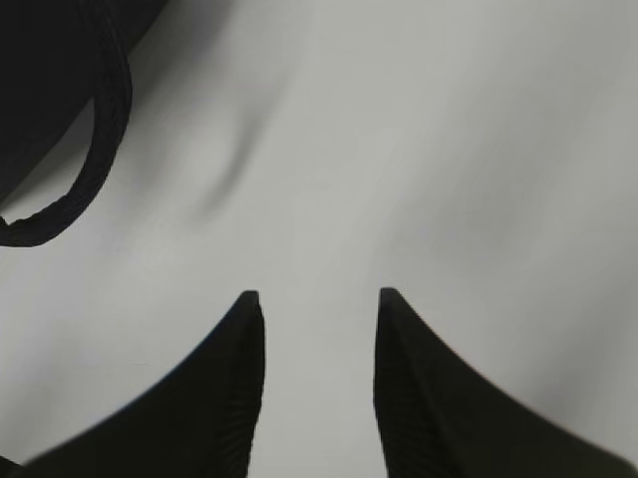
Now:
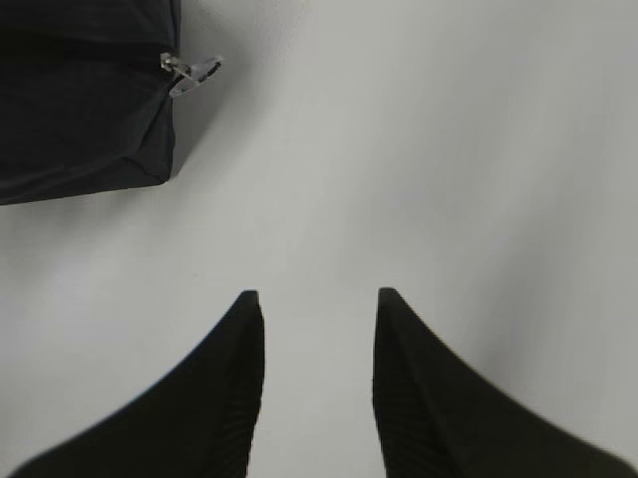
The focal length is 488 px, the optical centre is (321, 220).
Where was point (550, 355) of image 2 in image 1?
[608, 416]
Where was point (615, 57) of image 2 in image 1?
out of view
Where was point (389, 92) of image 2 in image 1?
[475, 125]
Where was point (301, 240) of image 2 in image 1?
[367, 260]
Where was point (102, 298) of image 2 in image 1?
[169, 289]
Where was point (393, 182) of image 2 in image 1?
[467, 216]
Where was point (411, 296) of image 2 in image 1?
[470, 333]
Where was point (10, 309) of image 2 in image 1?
[84, 287]
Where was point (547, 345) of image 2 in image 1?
[606, 405]
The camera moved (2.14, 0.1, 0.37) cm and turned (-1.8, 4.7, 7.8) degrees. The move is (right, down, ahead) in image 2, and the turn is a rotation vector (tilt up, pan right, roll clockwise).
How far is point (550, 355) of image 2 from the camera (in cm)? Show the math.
Match in image 1: (608, 416)
Lens distortion: small
With the camera's turn undone = (608, 416) rotated by (1.8, -4.7, -7.8) degrees = (575, 355)
Shift in x = 575 - 550 = 25 px
Pixels from centre = 575 - 321 = 254 px
Depth = (focal length × move right - pixels from centre × move ahead) / shift = (488 × 2.14 - 254 × 0.37) / 25 = (1044.32 - 93.98) / 25 = 950.34 / 25 = 38.0 cm
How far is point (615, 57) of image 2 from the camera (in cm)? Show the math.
Match in image 1: out of view, so can't triangulate
Depth ≈ 36.2 cm
